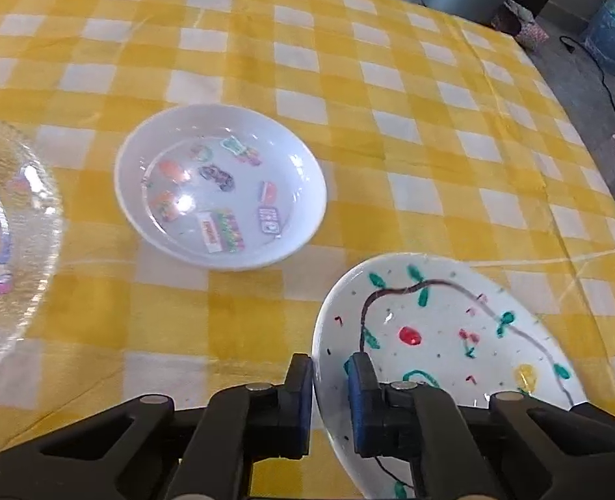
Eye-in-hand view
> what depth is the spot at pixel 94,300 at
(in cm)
The spot at pixel 94,300 has a depth from the camera of 17.0 cm.
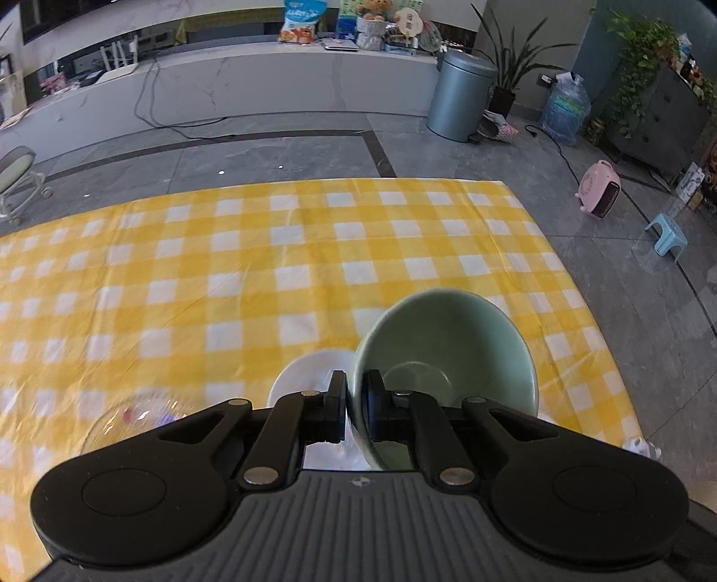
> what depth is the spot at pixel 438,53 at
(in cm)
The spot at pixel 438,53 has a depth from the camera of 120.2 cm.
